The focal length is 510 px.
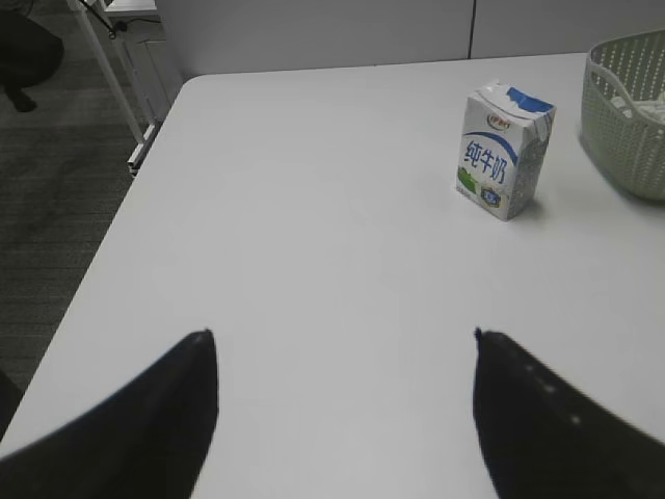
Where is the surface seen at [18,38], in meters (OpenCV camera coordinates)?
(-0.849, -0.522, 1.391)

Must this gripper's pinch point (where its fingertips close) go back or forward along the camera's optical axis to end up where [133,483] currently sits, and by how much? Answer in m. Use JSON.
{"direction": "back", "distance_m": 0.044}

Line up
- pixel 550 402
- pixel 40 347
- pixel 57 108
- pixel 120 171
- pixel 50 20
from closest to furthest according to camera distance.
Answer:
pixel 550 402, pixel 40 347, pixel 120 171, pixel 57 108, pixel 50 20

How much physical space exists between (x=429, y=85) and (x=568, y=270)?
308 millimetres

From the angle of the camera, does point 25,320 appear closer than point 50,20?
Yes

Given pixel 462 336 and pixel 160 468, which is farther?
pixel 462 336

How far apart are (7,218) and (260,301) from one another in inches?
58.84

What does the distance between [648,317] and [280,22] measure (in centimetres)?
51.8

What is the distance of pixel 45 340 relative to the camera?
1252 mm

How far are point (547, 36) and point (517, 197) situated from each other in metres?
0.312

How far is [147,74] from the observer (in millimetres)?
1322

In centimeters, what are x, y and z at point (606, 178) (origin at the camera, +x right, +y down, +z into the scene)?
(25.6, -5.1, 48.3)

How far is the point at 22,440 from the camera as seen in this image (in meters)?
0.363

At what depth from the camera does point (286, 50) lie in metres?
0.674

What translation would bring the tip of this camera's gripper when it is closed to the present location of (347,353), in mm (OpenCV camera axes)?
(9, 59, 263)

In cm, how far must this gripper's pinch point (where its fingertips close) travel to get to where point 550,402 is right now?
4.9

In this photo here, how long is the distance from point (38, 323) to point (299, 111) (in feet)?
3.393

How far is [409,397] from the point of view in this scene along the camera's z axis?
0.354 meters

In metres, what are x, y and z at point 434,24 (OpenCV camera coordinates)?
(0.127, -0.258, 0.639)

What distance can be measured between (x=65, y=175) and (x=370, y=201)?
5.024 ft

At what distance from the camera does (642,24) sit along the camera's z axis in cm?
62.5

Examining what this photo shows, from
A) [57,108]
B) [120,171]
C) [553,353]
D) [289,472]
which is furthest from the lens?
[57,108]

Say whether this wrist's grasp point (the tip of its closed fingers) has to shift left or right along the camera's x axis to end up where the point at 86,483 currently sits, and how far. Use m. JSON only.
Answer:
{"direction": "left", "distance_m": 0.033}

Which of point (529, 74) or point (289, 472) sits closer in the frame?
point (289, 472)

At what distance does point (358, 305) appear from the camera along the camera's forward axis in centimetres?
41.3

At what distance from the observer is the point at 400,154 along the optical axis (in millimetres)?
541

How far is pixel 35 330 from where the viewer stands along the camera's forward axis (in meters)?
1.277
